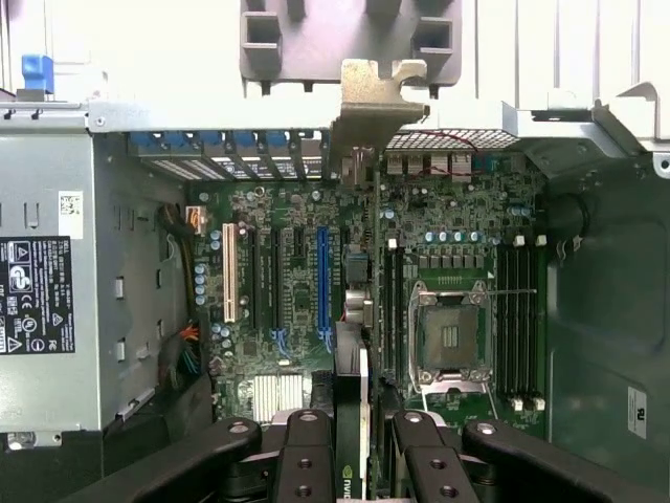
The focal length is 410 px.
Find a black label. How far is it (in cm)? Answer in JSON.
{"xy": [52, 283], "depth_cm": 22.2}
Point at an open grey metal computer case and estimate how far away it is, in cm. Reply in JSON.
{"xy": [607, 345], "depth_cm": 29.7}
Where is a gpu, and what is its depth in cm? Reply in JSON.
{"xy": [352, 367], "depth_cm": 13.3}
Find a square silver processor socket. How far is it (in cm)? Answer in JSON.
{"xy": [451, 336], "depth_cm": 37.6}
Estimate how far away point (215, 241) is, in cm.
36.4
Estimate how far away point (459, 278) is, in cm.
37.6
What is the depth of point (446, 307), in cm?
37.4
